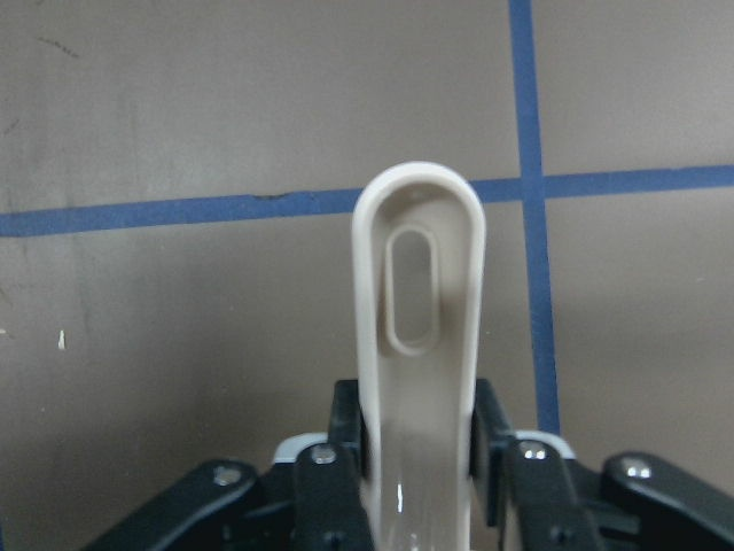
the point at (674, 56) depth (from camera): 9.0 inches
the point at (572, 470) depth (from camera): 4.2 inches
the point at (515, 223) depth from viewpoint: 9.0 inches
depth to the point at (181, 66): 8.5 inches
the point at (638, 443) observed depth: 9.3 inches
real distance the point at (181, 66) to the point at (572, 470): 7.9 inches
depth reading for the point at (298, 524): 3.2 inches
